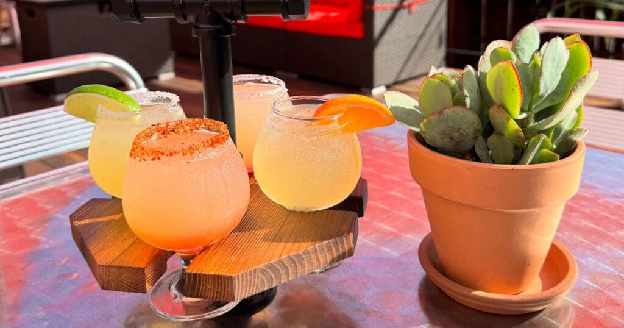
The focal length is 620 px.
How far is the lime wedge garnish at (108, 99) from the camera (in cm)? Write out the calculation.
Opposite edges: (64, 111), (129, 95)
True size ≈ 7.1 cm
Size in the image = sqrt((129 - 64)^2 + (111 - 95)^2) = 67 px
Distance = focal length * true size / size in the image = 620 * 7.1 / 67 = 65.7 cm
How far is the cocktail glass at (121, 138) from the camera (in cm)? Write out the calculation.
Opposite edges: (174, 94), (99, 187)
True size ≈ 12.6 cm
Size in the image = sqrt((174 - 99)^2 + (187 - 94)^2) = 119 px
Distance = focal length * true size / size in the image = 620 * 12.6 / 119 = 65.6 cm
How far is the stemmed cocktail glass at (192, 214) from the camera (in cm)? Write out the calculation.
Opposite edges: (186, 118), (186, 321)
True size ≈ 17.3 cm
Size in the image = 321 - 118 = 203 px
Distance = focal length * true size / size in the image = 620 * 17.3 / 203 = 52.8 cm
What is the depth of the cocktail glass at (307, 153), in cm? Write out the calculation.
Opposite edges: (307, 96), (307, 211)
True size ≈ 11.4 cm
Size in the image = 211 - 96 = 115 px
Distance = focal length * true size / size in the image = 620 * 11.4 / 115 = 61.5 cm
